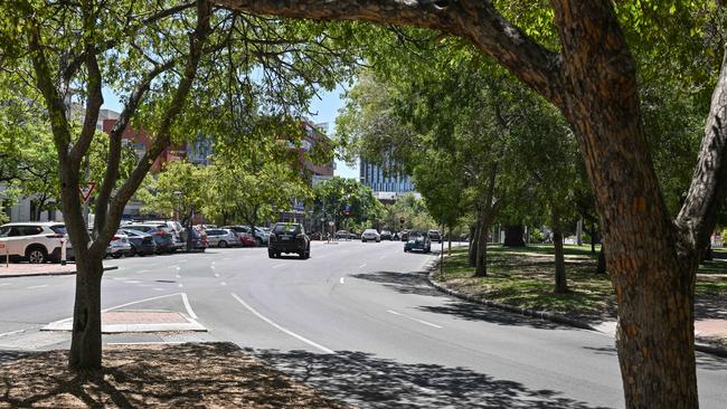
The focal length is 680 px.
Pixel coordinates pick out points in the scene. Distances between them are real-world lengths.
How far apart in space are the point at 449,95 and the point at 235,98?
9845 mm

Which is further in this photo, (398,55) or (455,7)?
(398,55)

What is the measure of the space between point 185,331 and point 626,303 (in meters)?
9.87

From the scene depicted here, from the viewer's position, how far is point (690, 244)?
153 inches

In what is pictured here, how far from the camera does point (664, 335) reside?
3738mm

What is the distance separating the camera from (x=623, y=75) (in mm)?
3721

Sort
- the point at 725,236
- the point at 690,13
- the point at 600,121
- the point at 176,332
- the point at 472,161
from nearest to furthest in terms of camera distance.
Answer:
the point at 600,121, the point at 690,13, the point at 176,332, the point at 472,161, the point at 725,236

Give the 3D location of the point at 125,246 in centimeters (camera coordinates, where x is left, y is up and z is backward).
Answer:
(1250, -221, -3591)

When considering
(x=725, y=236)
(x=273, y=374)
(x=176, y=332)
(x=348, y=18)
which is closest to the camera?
(x=348, y=18)

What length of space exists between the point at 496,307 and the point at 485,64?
1057cm

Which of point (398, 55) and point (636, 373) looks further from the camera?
point (398, 55)

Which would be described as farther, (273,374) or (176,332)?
(176,332)

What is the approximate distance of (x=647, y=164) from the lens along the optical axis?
374 cm

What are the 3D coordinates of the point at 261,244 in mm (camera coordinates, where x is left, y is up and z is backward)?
(9455, -3668, -63094)

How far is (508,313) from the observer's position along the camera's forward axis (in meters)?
17.8

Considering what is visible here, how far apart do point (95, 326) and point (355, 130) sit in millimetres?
25515

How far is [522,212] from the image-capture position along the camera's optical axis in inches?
920

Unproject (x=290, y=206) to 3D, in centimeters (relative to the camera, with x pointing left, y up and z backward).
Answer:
(120, -3, -1117)

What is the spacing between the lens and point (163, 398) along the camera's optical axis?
6.91 metres

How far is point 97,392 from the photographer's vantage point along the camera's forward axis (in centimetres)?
698

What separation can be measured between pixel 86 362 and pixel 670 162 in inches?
590

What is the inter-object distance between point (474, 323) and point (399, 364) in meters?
5.68

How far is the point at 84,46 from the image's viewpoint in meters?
8.34
